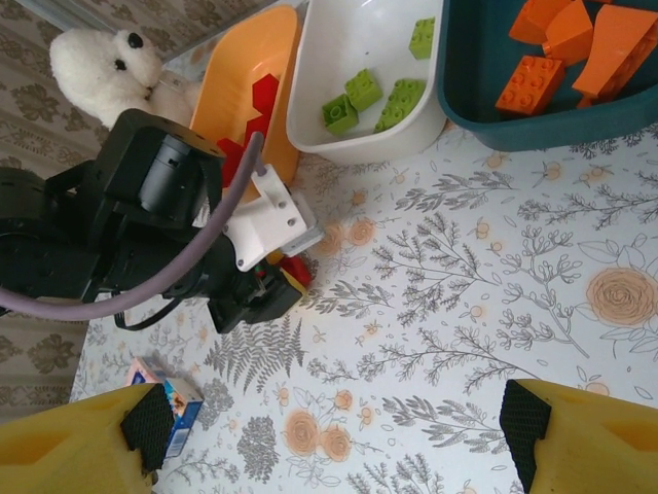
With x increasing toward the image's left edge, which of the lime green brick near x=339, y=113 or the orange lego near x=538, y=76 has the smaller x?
the orange lego
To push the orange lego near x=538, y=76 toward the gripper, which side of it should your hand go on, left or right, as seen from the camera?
right
